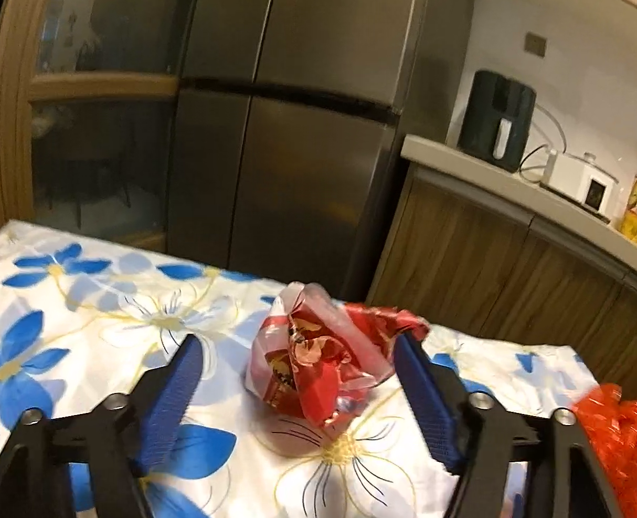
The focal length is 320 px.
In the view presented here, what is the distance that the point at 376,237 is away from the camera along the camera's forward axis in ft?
2.546

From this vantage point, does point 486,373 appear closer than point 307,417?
No

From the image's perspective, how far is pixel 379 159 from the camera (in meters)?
0.615

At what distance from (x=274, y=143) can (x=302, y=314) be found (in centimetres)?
66.2

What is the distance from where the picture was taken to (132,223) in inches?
39.38

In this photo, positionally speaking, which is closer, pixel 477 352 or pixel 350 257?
pixel 477 352

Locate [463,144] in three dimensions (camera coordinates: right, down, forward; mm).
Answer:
(469, -364, 905)

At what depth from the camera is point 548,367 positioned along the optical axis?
291 millimetres

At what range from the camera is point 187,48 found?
0.787 metres

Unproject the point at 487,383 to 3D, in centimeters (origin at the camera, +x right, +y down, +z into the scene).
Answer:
(15.2, 11.0, 24.1)

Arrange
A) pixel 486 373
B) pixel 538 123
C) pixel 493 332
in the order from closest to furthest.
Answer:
pixel 486 373 → pixel 493 332 → pixel 538 123

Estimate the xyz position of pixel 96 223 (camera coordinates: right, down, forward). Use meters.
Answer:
(-0.733, -0.120, 0.873)

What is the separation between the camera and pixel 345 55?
1.847 feet

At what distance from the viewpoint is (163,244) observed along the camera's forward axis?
112.2 centimetres

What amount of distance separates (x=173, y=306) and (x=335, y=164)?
51.5cm

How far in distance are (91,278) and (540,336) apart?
0.858 metres

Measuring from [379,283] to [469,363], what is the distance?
1.876ft

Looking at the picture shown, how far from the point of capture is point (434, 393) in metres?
0.077

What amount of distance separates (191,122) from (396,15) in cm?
65.9

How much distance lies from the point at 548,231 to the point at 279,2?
2.669 ft

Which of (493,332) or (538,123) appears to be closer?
(493,332)

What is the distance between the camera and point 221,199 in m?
0.861

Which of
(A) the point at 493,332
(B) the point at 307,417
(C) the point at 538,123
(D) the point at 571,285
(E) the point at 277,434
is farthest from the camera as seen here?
(C) the point at 538,123
